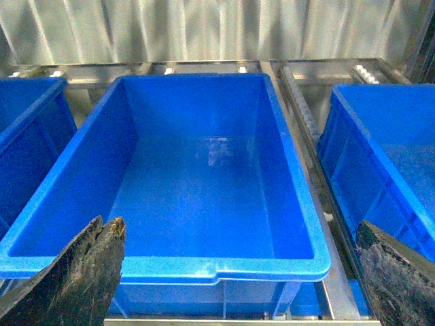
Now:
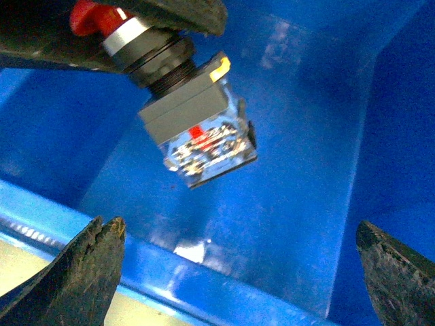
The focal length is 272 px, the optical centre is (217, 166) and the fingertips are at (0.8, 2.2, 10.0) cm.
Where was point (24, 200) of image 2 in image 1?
[40, 261]
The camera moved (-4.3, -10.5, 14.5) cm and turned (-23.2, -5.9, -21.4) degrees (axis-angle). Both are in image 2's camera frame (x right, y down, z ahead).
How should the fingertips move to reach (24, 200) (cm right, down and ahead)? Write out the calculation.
Match in image 1: (40, 261)
Lens distortion: small
Without the rotation = (40, 261) rotated by (23.2, 5.9, 21.4) degrees = (78, 87)
Parallax in y = 87 - 200 = -113 px
Pixels from centre = 87 - 166 = -79 px
Depth = (focal length · move down - pixels from centre · move ahead) / parallax = (272 · (-10.5) - (-79) · 14.5) / (-113) = (-2856 - (-1145.5)) / (-113) = -1710.5 / (-113) = 15.1 cm
Right of the camera ≈ -10.9 cm
Down from the camera ≈ 1.9 cm
From the fingertips = (right, down, depth) - fingertips = (-10.9, 1.9, 15.1) - (0.8, 2.2, 10.0) = (-11.7, -0.3, 5.1) cm
If I closed now, would that point be between the fingertips? no
